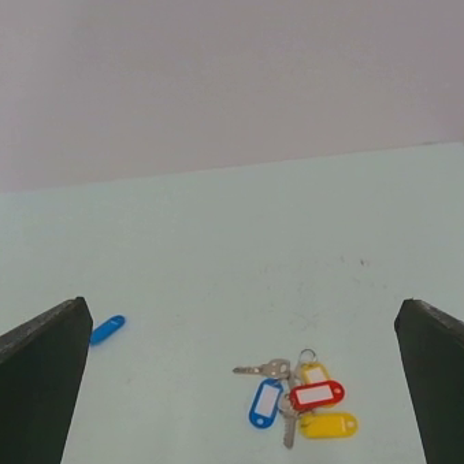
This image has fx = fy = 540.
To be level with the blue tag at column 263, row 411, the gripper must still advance 0.102 metres.
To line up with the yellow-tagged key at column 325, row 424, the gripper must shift right.
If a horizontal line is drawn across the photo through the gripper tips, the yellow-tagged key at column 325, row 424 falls below it.
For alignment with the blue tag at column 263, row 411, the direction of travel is right.
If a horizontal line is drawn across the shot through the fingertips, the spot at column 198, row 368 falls below it.
